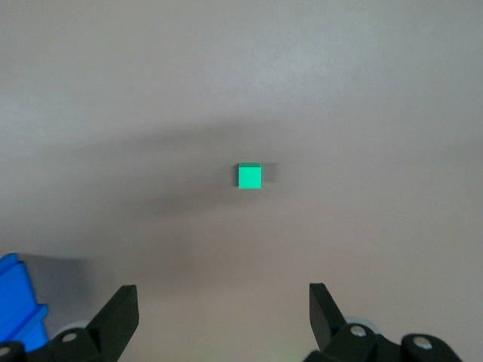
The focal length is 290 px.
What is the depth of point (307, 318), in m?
0.579
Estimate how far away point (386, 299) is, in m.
0.564
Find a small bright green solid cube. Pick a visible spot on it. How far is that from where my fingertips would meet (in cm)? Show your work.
Where the fingertips would meet: pixel (224, 288), depth: about 16.4 cm
Small bright green solid cube: pixel (249, 170), depth: about 46.3 cm
Forward = object depth - fingertip depth = 46.3 - 16.4 = 29.9 cm
Right of the fingertips: about 2.0 cm
Down from the fingertips: about -7.9 cm
Total distance = sqrt(forward^2 + right^2 + down^2) = sqrt(29.9^2 + 2.0^2 + (-7.9)^2) = 31.0 cm
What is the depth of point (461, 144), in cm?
47.7
